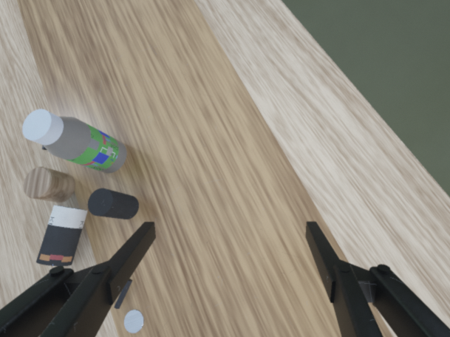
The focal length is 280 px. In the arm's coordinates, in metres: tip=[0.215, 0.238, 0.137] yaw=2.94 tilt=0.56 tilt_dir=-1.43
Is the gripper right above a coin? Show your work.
Coin: at (134, 321)
Going straight down, the gripper lands at: (270, 236)
Error right in the image ≈ -0.142 m
Error up in the image ≈ -0.083 m
Image right, in the arm's axes = (cos(yaw), sin(yaw)) = (cos(2.94), sin(2.94)) = (-0.980, 0.200)
Image up, in the arm's axes = (-sin(yaw), cos(yaw)) = (-0.200, -0.980)
Move = error right × image right + error up × image up = -0.142 × (-0.980, 0.200) + (-0.083) × (-0.200, -0.980) = (0.156, 0.053) m
Target = tip + move = (0.215, 0.238) + (0.156, 0.053) = (0.371, 0.291) m
Distance to move = √(0.156² + 0.053²) = 0.165 m
Lined up (within 0.02 m)? 0.165 ≥ 0.02, so no
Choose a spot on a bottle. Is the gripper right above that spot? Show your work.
Bottle: at (75, 141)
Going straight down, the gripper lands at: (270, 236)
Error right in the image ≈ -0.178 m
Error up in the image ≈ 0.089 m
Image right, in the arm's axes = (cos(yaw), sin(yaw)) = (cos(2.94), sin(2.94)) = (-0.980, 0.200)
Image up, in the arm's axes = (-sin(yaw), cos(yaw)) = (-0.200, -0.980)
Move = error right × image right + error up × image up = -0.178 × (-0.980, 0.200) + 0.089 × (-0.200, -0.980) = (0.157, -0.123) m
Target = tip + move = (0.215, 0.238) + (0.157, -0.123) = (0.372, 0.115) m
Distance to move = √(0.157² + (-0.123)²) = 0.199 m
Lined up (within 0.02 m)? 0.199 ≥ 0.02, so no
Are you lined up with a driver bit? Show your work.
Driver bit: at (123, 294)
Going straight down, the gripper lands at: (270, 236)
Error right in the image ≈ -0.155 m
Error up in the image ≈ -0.058 m
Image right, in the arm's axes = (cos(yaw), sin(yaw)) = (cos(2.94), sin(2.94)) = (-0.980, 0.200)
Image up, in the arm's axes = (-sin(yaw), cos(yaw)) = (-0.200, -0.980)
Move = error right × image right + error up × image up = -0.155 × (-0.980, 0.200) + (-0.058) × (-0.200, -0.980) = (0.164, 0.026) m
Target = tip + move = (0.215, 0.238) + (0.164, 0.026) = (0.379, 0.264) m
Distance to move = √(0.164² + 0.026²) = 0.166 m
Lined up (within 0.02 m)? 0.166 ≥ 0.02, so no
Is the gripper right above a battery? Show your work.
Battery: at (61, 236)
Going straight down, the gripper lands at: (270, 236)
Error right in the image ≈ -0.219 m
Error up in the image ≈ 0.001 m
Image right, in the arm's axes = (cos(yaw), sin(yaw)) = (cos(2.94), sin(2.94)) = (-0.980, 0.200)
Image up, in the arm's axes = (-sin(yaw), cos(yaw)) = (-0.200, -0.980)
Move = error right × image right + error up × image up = -0.219 × (-0.980, 0.200) + 0.001 × (-0.200, -0.980) = (0.214, -0.045) m
Target = tip + move = (0.215, 0.238) + (0.214, -0.045) = (0.429, 0.193) m
Distance to move = √(0.214² + (-0.045)²) = 0.219 m
Lined up (within 0.02 m)? 0.219 ≥ 0.02, so no
